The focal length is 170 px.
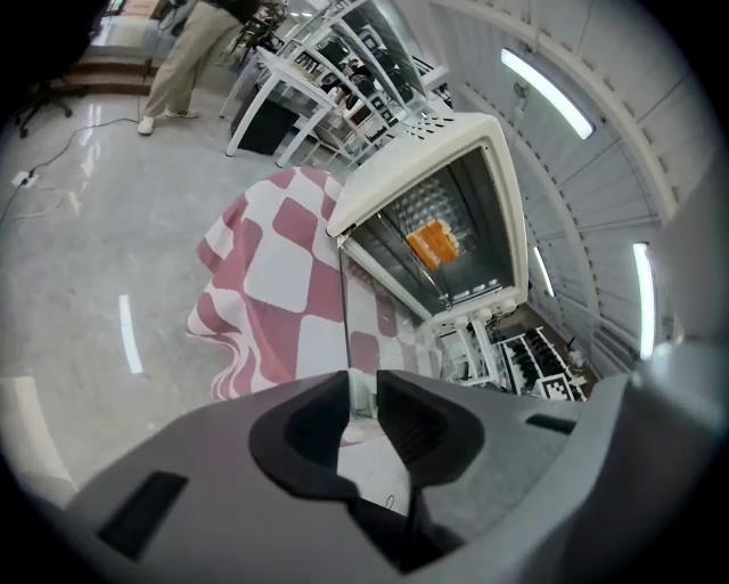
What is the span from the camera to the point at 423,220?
47.7cm

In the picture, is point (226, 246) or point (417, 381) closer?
point (417, 381)

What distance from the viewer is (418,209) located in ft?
1.470

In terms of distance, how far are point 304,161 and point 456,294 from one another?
2.132 m

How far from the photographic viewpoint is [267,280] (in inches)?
6.46

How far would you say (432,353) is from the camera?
16.72 inches

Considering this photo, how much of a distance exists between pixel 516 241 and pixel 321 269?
31.0 cm

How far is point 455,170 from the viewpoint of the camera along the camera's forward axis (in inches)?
11.25

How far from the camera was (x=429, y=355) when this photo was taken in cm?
40.4

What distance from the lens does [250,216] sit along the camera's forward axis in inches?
6.79

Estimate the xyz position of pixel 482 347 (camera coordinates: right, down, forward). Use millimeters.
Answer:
(1114, 545, 1352)

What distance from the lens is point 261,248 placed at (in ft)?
0.561

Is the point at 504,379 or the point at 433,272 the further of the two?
the point at 504,379

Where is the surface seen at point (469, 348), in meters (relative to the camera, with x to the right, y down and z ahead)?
(1.104, 0.615, 1.535)

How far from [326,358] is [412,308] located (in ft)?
0.881

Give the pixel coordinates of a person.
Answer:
[181,67]

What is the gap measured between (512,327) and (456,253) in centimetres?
563.5
